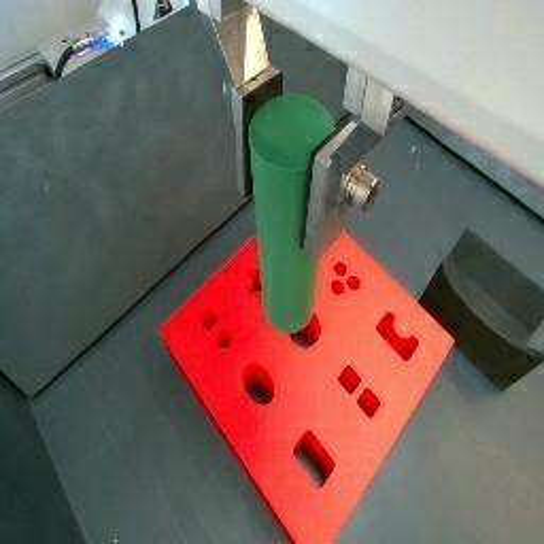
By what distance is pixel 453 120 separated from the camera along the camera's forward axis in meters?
0.067

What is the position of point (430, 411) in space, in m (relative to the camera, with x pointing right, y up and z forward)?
(0.189, -0.118, 0.378)

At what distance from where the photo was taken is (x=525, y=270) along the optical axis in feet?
1.498

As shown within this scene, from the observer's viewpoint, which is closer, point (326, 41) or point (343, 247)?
point (326, 41)

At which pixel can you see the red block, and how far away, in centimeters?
(213, 351), 35.1 centimeters

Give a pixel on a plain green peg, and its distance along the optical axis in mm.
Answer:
(283, 224), 134 mm

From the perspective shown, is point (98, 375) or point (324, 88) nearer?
point (98, 375)

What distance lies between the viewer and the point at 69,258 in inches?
14.57

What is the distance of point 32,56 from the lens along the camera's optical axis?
0.622 m

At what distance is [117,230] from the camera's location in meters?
0.399

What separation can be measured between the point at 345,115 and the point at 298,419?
41.6cm

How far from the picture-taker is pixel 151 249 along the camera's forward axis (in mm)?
425

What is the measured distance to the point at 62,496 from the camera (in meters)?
0.332

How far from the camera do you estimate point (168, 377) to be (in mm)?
390

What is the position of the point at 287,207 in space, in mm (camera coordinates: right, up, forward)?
(8, 19, 127)

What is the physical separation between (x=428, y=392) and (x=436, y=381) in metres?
0.016

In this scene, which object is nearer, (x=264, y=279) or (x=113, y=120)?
(x=264, y=279)

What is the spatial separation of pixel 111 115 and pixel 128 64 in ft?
0.161

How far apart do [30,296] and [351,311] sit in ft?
1.141
